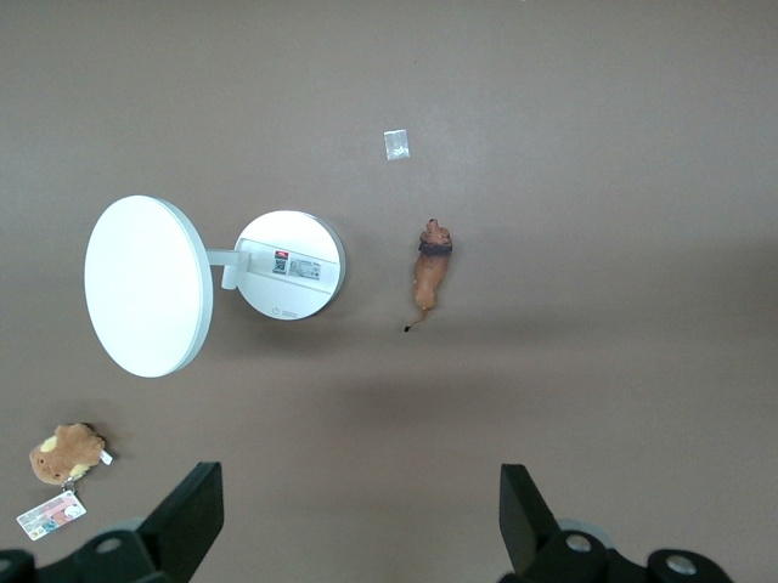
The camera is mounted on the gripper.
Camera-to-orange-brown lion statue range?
47.6 centimetres
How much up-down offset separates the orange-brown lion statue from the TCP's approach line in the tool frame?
up 5.8 centimetres
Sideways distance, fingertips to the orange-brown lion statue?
right 4.6 centimetres
